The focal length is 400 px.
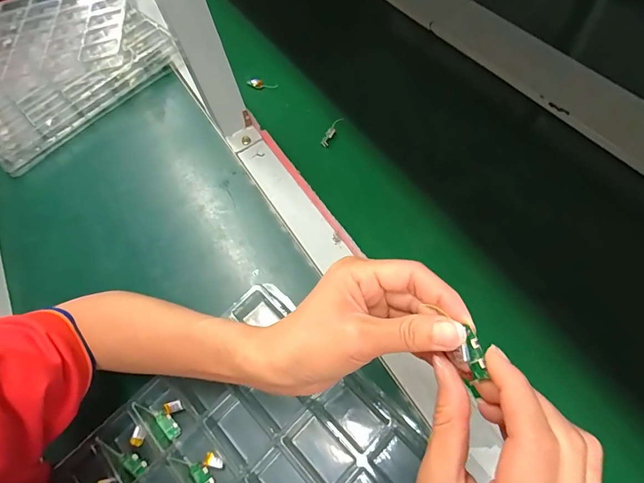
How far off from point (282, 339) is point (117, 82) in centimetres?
51.0

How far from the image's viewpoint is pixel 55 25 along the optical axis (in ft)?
2.000

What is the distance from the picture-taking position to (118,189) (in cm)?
50.0

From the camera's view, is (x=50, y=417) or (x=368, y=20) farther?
(x=368, y=20)

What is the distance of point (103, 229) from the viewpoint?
476 millimetres

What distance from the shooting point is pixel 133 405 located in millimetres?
348

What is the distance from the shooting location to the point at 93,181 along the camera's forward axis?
516mm

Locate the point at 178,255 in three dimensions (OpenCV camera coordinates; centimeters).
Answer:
(-15.9, 1.5, 44.2)

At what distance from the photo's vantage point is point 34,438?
271 mm

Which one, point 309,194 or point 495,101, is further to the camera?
point 495,101

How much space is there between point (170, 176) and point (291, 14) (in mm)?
382

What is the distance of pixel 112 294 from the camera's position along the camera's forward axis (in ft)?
1.124

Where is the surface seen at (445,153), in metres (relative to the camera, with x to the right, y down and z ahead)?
(0.209, -0.148, 0.671)

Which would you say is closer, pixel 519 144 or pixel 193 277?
pixel 193 277

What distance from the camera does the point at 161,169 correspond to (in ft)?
1.660

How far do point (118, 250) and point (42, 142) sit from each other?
8.65 inches

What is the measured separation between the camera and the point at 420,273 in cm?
22.6

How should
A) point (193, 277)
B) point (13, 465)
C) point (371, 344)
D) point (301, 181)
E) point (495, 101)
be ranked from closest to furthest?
1. point (371, 344)
2. point (13, 465)
3. point (193, 277)
4. point (301, 181)
5. point (495, 101)

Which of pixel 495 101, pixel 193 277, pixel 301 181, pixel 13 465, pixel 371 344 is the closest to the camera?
pixel 371 344

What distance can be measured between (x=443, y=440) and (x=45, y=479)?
0.959ft

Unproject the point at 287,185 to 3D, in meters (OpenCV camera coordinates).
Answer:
(-0.041, -0.065, 0.468)

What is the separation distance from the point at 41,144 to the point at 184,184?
8.81 inches

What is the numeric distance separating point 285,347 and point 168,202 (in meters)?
0.321
